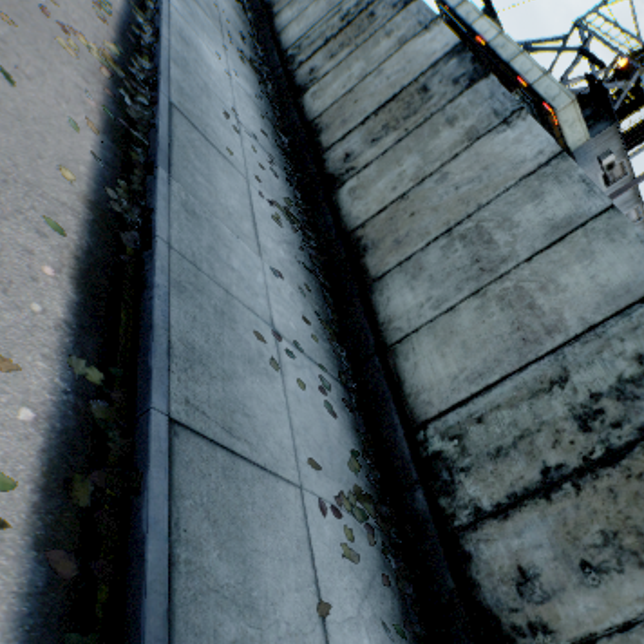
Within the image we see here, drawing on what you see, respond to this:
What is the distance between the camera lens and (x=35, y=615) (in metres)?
2.45

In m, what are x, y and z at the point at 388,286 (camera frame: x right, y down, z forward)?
(0.88, -0.42, 7.50)

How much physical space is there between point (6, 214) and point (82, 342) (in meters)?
0.96

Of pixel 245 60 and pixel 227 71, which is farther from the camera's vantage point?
pixel 245 60

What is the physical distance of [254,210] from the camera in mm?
7500

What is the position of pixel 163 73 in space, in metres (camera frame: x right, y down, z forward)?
(-1.90, -3.00, 7.60)

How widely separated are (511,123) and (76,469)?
271 inches

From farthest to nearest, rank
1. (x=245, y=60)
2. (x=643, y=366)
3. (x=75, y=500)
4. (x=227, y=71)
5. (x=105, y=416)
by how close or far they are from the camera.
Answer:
(x=245, y=60)
(x=227, y=71)
(x=643, y=366)
(x=105, y=416)
(x=75, y=500)

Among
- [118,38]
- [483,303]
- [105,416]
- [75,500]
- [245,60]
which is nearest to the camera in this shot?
[75,500]

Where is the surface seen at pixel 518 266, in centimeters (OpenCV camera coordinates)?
(219, -59, 636)

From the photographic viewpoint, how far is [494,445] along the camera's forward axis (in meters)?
5.32

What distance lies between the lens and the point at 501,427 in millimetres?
5382

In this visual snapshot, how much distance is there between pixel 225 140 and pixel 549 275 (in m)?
4.68

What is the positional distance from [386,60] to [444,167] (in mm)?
3727

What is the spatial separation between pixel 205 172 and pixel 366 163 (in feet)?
11.1

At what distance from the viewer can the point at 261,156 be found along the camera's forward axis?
9.35 m

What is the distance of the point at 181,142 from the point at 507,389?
4.42 m

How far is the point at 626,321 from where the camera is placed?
5.21 m

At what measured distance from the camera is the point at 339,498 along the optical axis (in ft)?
15.8

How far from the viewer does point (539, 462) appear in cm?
496

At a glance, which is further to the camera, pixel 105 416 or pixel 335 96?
pixel 335 96

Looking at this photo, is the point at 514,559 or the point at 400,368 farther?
the point at 400,368

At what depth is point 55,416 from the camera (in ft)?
10.5
